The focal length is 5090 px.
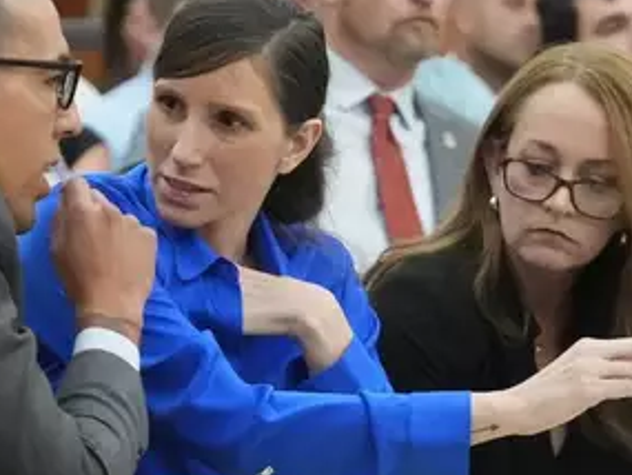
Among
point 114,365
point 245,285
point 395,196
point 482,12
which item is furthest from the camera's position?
point 482,12

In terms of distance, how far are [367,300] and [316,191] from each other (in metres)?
0.16

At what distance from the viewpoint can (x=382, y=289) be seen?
6883 millimetres

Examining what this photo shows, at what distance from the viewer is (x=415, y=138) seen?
9880 mm

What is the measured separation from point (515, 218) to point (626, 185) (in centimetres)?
17

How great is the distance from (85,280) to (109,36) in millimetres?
11078

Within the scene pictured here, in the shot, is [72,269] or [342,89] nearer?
[72,269]

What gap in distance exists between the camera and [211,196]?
19.6 ft

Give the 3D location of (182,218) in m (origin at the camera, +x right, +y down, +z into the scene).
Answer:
(-0.16, -0.02, 5.97)

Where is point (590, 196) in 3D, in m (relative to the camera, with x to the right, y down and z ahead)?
(0.36, -0.05, 6.59)

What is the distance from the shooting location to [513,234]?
666cm

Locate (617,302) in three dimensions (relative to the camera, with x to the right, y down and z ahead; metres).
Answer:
(0.40, 0.09, 6.75)

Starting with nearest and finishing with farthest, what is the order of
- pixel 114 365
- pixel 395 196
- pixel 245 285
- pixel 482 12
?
pixel 114 365, pixel 245 285, pixel 395 196, pixel 482 12

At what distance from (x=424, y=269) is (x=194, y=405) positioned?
115cm

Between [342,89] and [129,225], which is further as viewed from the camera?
[342,89]

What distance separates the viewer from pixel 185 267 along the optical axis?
5.97 meters

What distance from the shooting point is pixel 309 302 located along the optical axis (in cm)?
605

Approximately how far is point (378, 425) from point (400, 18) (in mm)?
4166

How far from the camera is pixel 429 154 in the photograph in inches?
388

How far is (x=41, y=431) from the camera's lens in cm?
475

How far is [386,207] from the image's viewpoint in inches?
378

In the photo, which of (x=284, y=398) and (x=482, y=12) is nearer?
(x=284, y=398)

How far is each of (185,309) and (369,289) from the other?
3.32 ft
